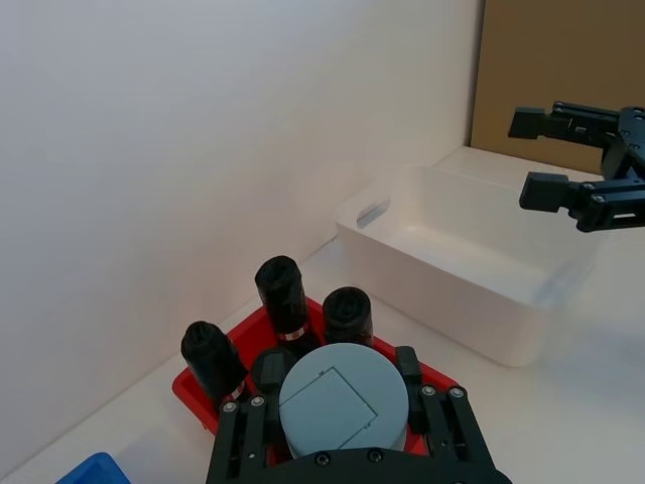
Compare the depth of point [443, 440] and point [85, 191]; which is closer to the camera?
point [443, 440]
I'd like to know how much farther point [94, 399] is than point [34, 292] from where the camera is. In centimeters, please. Leave out the unit.
8.5
Estimate, in the real 3D scene, the distance from point [152, 460] to point [443, 440]. In centimeters, please. Leave out the unit.
38.3
